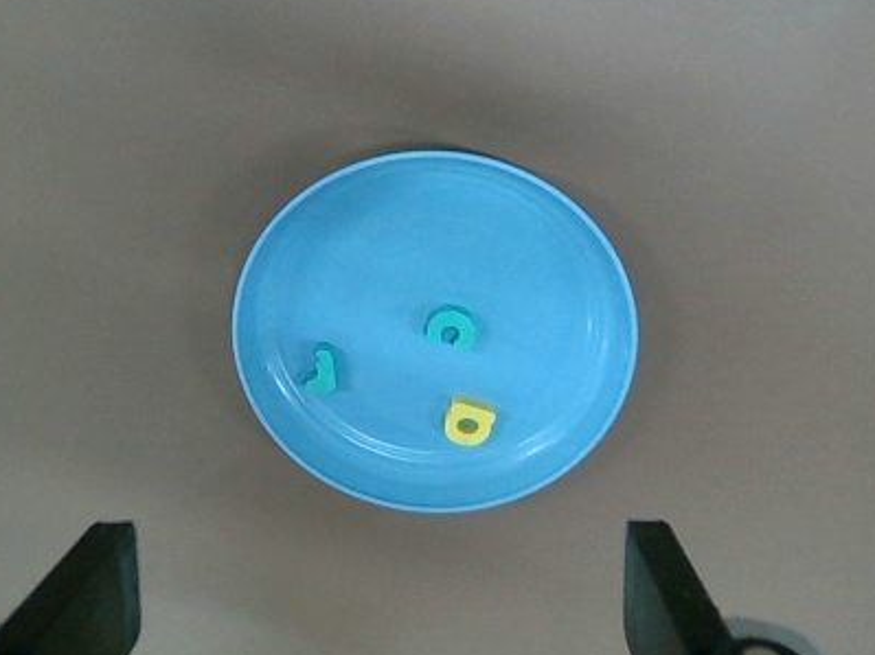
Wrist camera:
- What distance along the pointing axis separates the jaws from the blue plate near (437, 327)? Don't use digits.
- Two hundred sixty-six millimetres.
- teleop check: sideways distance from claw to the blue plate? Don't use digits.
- Ten millimetres to the right.
